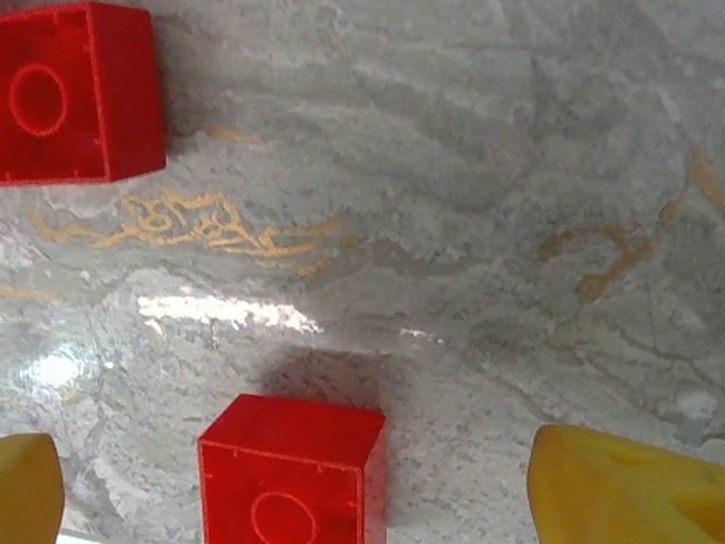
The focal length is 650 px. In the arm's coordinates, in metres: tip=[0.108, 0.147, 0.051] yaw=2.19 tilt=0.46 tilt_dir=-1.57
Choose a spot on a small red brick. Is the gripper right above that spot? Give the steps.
Small red brick: at (289, 524)
Going straight down, the gripper lands at: (370, 360)
Error right in the picture ≈ -0.009 m
Error up in the picture ≈ -0.025 m
Picture right, in the arm's axes = (cos(yaw), sin(yaw)) = (cos(2.19), sin(2.19)) = (-0.580, 0.814)
Picture up, in the arm's axes = (-sin(yaw), cos(yaw)) = (-0.814, -0.580)
Move = error right × picture right + error up × picture up = -0.009 × (-0.580, 0.814) + (-0.025) × (-0.814, -0.580) = (0.026, 0.007) m
New position = tip + move = (0.108, 0.147) + (0.026, 0.007) = (0.134, 0.154) m
Distance to move = √(0.026² + 0.007²) = 0.027 m
Lined up (within 0.02 m)? 0.027 ≥ 0.02, so no
